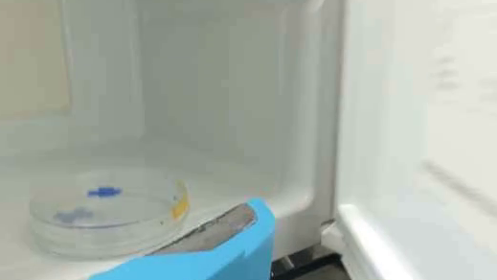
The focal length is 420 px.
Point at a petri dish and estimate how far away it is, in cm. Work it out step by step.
Pixel: (112, 213)
Edges: (31, 219), (188, 208)
Span in the image = sqrt((188 - 31)**2 + (219 - 208)**2) = 157 px
Actual span ~ 10.3 cm
Depth = focal length * actual span / span in the image = 420 * 10.3 / 157 = 27.6 cm
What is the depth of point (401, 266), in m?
0.18
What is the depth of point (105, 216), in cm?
28.2
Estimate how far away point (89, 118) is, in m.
0.48
